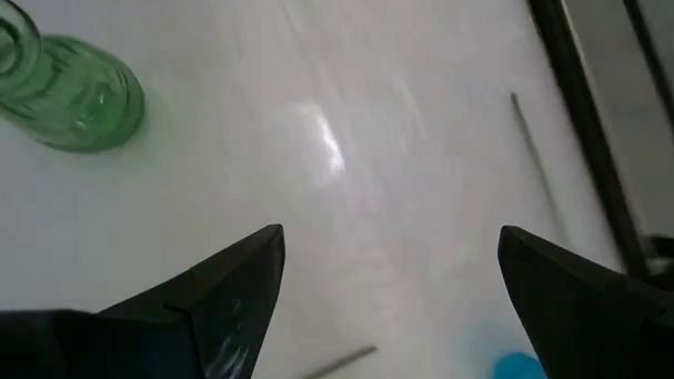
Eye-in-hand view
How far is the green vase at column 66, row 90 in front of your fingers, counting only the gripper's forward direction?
around 10.8cm
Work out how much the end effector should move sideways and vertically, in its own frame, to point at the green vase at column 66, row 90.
17.6cm to the left and 3.4cm up
